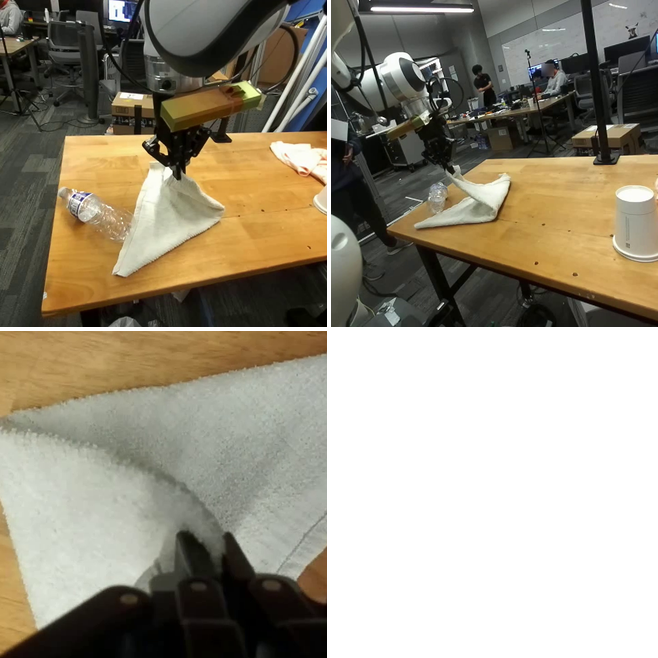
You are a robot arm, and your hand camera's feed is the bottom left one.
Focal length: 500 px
(1) What's the depth of point (22, 334) in this frame, in mm? Return JSON.
Solution: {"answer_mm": 302}
(2) Work out how far point (216, 359) is from the camera's viewpoint. [mm] Return JSON.
Solution: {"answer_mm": 297}
(3) What's the camera's distance to point (106, 423), in mm? Return JSON.
Solution: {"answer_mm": 277}
